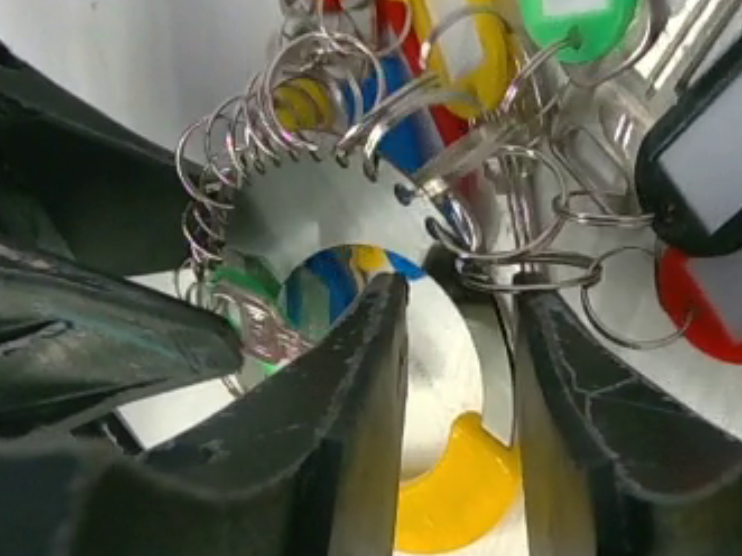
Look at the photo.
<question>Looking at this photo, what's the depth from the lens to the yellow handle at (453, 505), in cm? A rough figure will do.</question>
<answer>Approx. 17cm.</answer>
